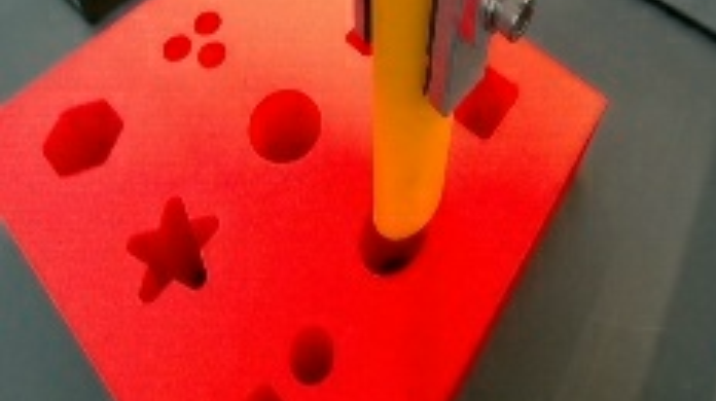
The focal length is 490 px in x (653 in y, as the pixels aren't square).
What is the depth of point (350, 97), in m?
0.25
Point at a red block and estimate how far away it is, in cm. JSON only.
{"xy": [208, 263], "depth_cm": 20.1}
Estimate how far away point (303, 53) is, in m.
0.26
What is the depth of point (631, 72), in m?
0.33
